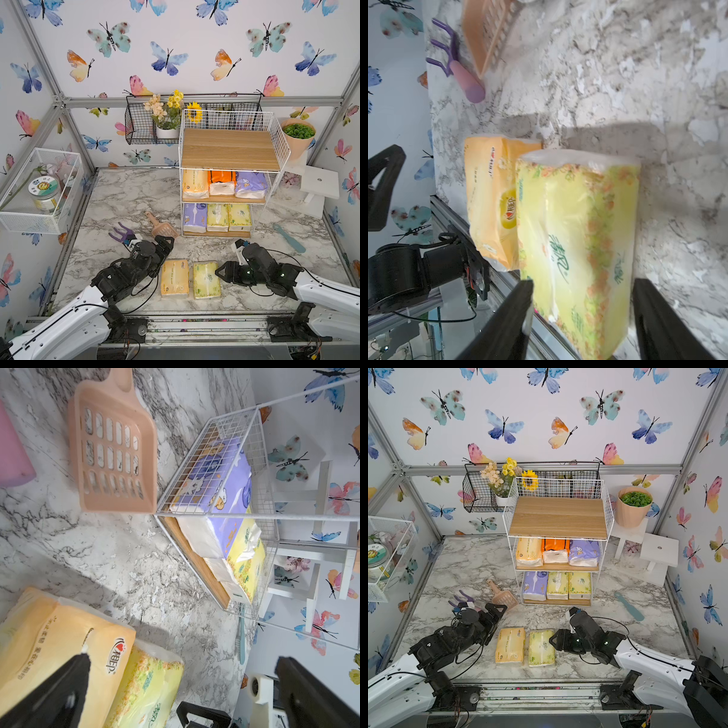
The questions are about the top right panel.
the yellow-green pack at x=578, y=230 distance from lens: 11.4 cm
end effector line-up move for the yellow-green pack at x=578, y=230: Left: 0.0 cm / up: 1.3 cm
